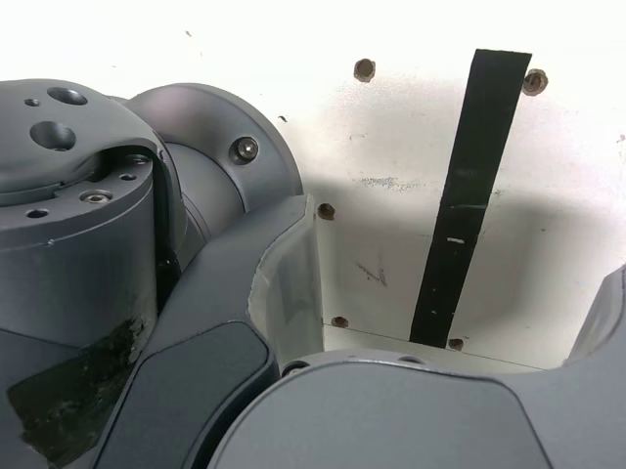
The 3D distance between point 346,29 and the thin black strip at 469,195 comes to 8.7 cm.
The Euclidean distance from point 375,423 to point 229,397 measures 2.4 cm.
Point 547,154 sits 15.3 cm from the camera.
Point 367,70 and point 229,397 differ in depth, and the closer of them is point 229,397.
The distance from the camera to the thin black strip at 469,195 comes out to 16.8 cm.
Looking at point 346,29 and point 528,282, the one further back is point 528,282.
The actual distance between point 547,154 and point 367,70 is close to 8.0 cm.
